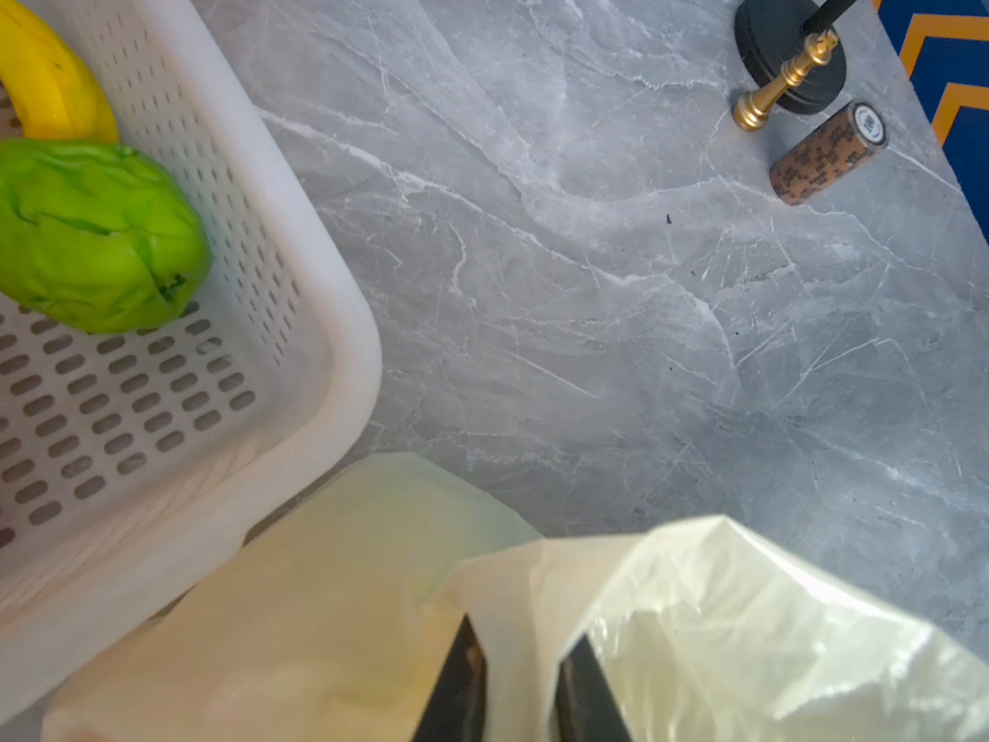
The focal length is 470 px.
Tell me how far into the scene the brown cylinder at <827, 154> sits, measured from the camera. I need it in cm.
34.7 cm.

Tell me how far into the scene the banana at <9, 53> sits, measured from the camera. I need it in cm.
19.2 cm.

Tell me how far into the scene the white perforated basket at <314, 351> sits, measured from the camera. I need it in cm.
16.3 cm.

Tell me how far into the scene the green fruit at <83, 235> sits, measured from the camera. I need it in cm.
16.0 cm.

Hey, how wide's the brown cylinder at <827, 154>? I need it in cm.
3.7 cm.

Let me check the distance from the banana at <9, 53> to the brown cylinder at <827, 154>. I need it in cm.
46.0 cm.

